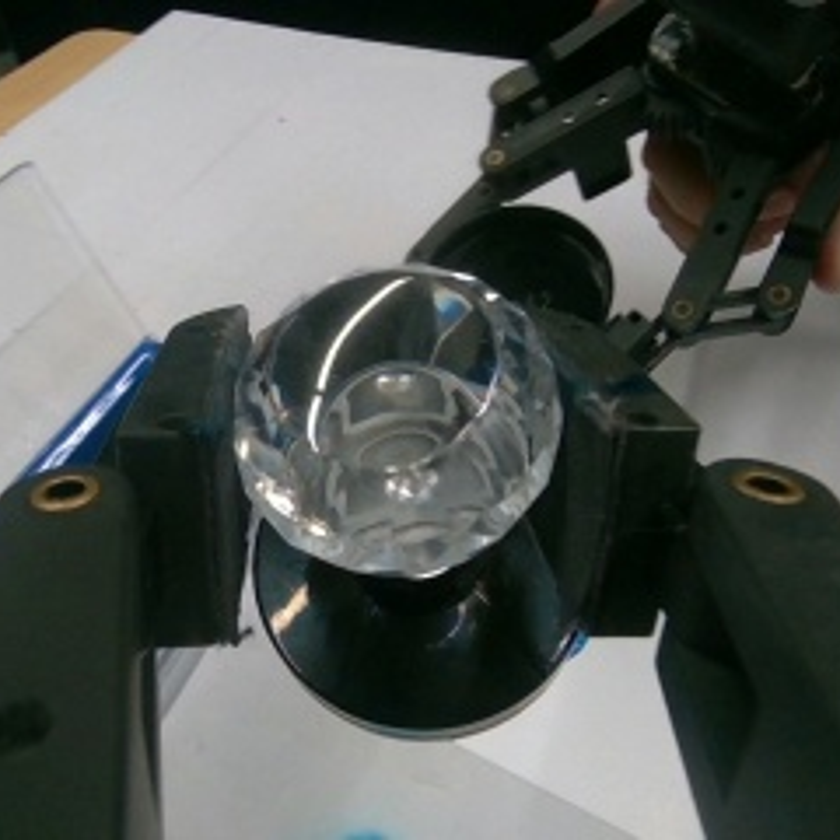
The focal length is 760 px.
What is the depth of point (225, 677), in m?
0.24
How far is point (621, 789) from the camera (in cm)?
20.9
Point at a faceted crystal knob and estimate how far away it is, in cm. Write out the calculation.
Pixel: (397, 407)
Opposite edges: (397, 271), (397, 575)
Size in pixels = 575 − 271 = 304 px
Physical size ≈ 4.0 cm
Distance from the camera = focal length × physical size ÷ size in pixels = 760 × 4.0 ÷ 304 = 10.0 cm
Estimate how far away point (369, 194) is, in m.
0.41
